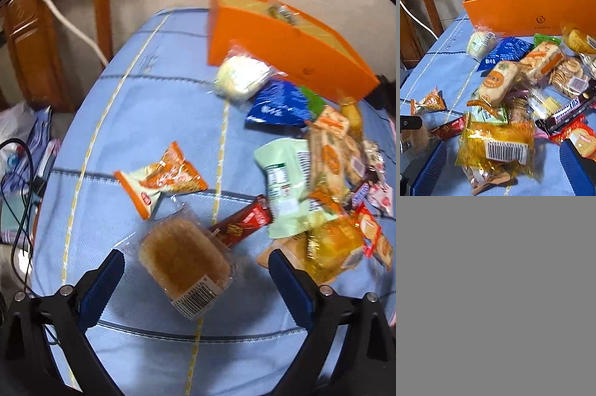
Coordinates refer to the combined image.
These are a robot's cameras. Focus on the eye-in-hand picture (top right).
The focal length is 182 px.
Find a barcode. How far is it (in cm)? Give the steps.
Position in the image: (500, 146)
Opposite edges: (485, 148), (529, 154)
Apparent size = sqrt((529 - 485)^2 + (154 - 148)^2) = 44 px
True size: about 5.3 cm
Depth = focal length * true size / apparent size = 182 * 5.3 / 44 = 21.9 cm
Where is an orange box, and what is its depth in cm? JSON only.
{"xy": [541, 8], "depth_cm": 34.3}
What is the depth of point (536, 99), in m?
0.296
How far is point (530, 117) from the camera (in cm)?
27.8
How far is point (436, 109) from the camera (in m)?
0.345
